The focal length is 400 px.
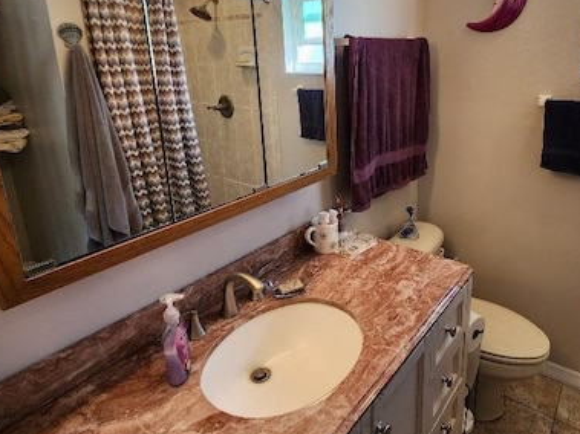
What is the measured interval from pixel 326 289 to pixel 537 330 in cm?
107

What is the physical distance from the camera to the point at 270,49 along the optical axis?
1.23 metres

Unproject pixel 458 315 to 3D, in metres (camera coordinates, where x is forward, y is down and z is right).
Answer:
(1.31, 0.32, 0.56)

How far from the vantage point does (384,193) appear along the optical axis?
5.81 ft

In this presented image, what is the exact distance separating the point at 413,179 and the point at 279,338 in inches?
41.4

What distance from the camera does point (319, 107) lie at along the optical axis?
1391 millimetres

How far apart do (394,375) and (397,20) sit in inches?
55.8

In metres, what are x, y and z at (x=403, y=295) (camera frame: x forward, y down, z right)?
(1.20, 0.23, 0.35)

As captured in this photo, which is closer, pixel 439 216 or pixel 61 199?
pixel 61 199

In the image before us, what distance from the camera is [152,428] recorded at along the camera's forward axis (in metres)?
0.91

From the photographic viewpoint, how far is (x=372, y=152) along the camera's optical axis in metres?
1.57

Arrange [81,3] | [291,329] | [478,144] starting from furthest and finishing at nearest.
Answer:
[478,144]
[291,329]
[81,3]

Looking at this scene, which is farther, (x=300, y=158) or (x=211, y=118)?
(x=300, y=158)

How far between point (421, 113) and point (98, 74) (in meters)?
1.38

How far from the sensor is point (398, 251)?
1.46m

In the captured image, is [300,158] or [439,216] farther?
[439,216]

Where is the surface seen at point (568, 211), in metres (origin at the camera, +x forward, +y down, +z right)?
(1.64, -0.02, 1.24)

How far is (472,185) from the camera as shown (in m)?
1.90

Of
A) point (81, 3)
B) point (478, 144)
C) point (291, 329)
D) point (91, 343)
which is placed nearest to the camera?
point (81, 3)

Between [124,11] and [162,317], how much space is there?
0.74m

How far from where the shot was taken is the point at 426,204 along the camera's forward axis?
6.96ft

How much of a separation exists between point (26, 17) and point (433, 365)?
1302 millimetres

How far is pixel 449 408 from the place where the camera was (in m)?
1.41
